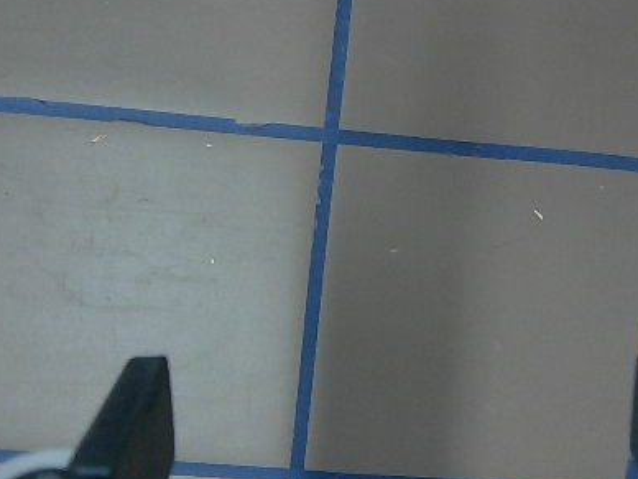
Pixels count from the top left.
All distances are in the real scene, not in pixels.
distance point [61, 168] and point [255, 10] 164 millimeters
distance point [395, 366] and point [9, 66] 324 millimeters
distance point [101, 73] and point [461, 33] 237 millimeters
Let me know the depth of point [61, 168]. 508 millimeters
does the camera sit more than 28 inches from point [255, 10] no
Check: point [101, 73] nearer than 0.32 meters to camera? no
